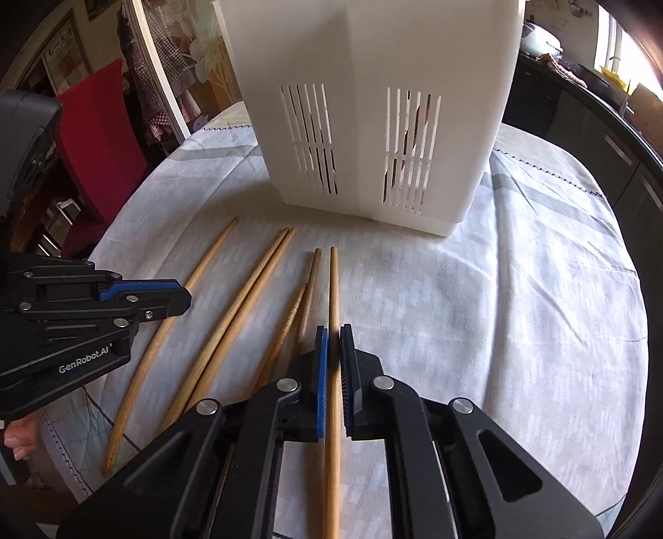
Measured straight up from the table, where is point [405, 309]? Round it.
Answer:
It's 0 centimeters up.
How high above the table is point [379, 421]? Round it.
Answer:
Its height is 5 centimeters.
